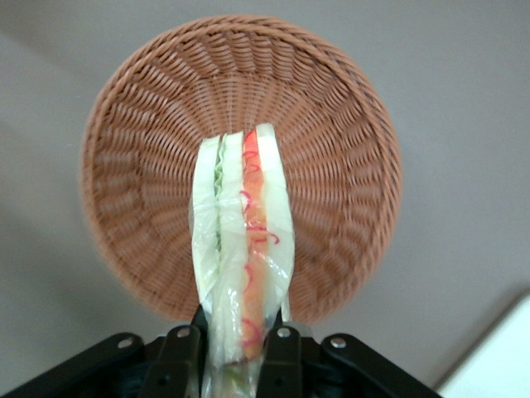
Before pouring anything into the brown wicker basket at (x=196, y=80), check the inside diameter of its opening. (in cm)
~26.8 centimetres.
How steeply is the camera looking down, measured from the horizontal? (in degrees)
~81°.
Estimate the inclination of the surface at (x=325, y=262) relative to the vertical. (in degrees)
~34°.
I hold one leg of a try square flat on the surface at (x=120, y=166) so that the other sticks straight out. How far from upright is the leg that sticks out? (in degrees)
~57°.
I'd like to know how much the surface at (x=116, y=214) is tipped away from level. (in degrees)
~58°.
